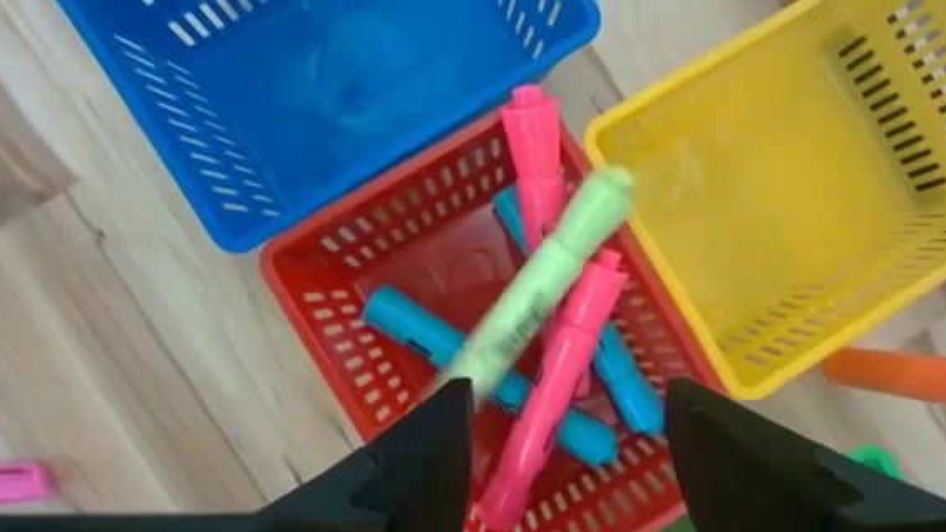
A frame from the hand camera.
Say whether the yellow bin seen at 817,184 is less than 300 mm from the pincer tips. Return a boolean.
=> true
How far do the fingertips need to slide left or right to match up with the orange marker seen at 935,383? Report lengths in millimetres.
=> right 137
I need the offset from my fingertips to the light green marker seen at 541,275 along my own left/right, up/down and forward/back axes. Report lengths in millimetres.
=> left 3; up 1; forward 76
How should I move, left or right, to get my gripper in line with the red bin seen at 340,308?
=> left
The red bin seen at 340,308 is how far from the camera? Report lengths in millimetres. Just the number.
=> 209
